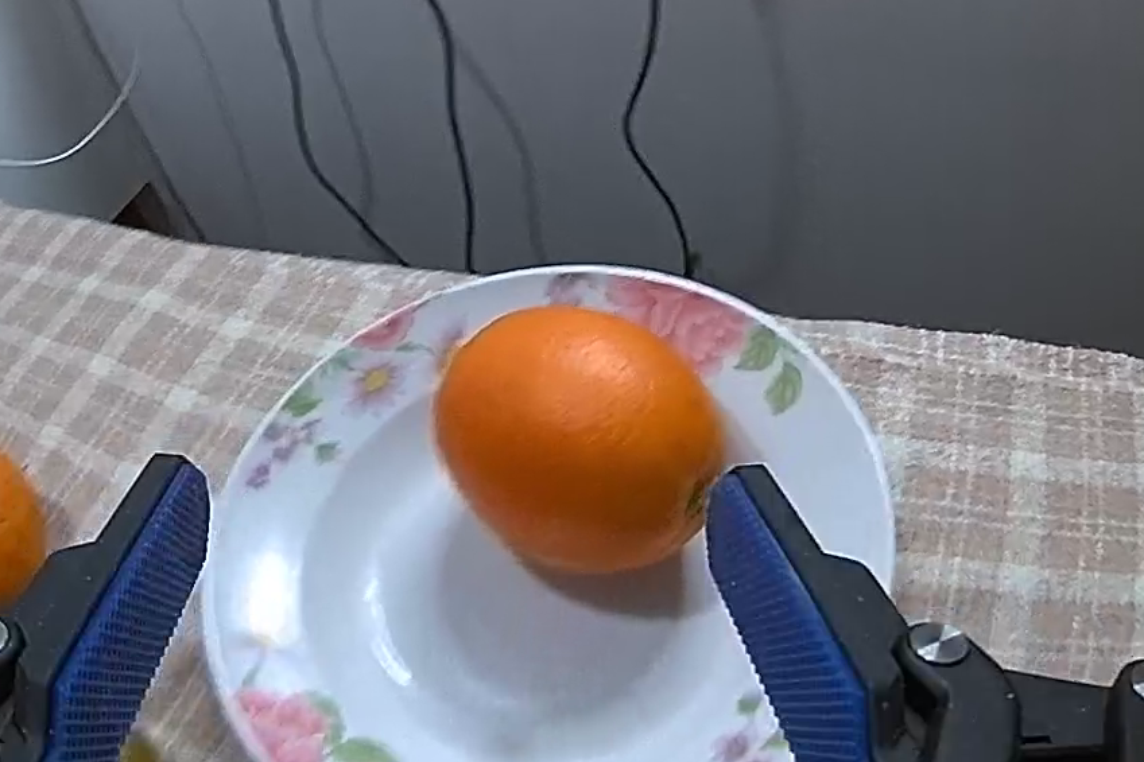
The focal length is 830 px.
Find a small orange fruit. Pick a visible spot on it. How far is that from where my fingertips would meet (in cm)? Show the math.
Where the fingertips would meet: at (458, 486), depth ≈ 12.9 cm
Small orange fruit: at (574, 431), depth ≈ 17.7 cm
Forward = object depth − fingertip depth = 17.7 − 12.9 = 4.8 cm
Right of the fingertips ≈ 2.6 cm
Down from the fingertips ≈ 0.1 cm
Distance = √(forward² + right² + down²) = √(4.8² + 2.6² + 0.1²) = 5.5 cm
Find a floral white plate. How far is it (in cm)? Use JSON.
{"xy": [477, 716], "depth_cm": 18.9}
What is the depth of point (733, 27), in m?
0.387
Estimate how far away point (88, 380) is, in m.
0.321
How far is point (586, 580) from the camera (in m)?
0.211
